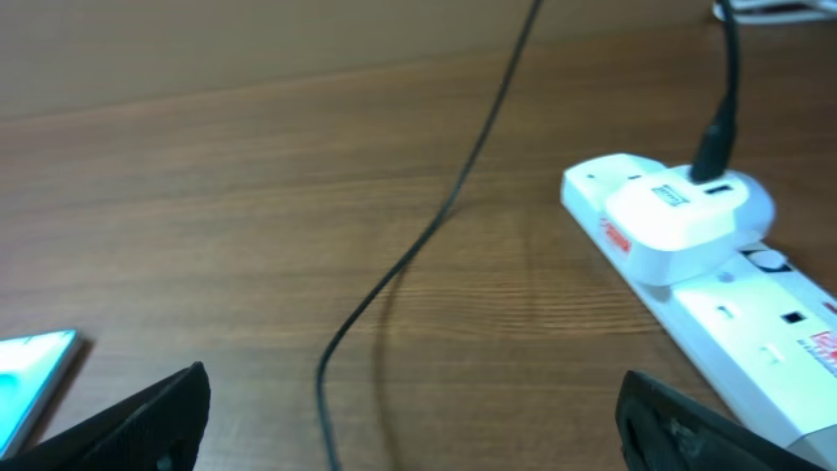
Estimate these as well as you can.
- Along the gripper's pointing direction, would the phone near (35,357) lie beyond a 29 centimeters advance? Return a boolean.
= False
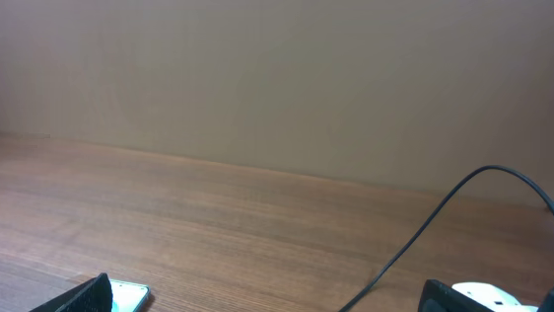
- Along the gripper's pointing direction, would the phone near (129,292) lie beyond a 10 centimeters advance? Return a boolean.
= True
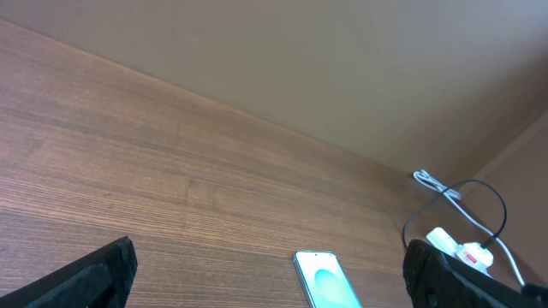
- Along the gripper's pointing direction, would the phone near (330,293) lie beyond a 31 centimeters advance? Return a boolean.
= False
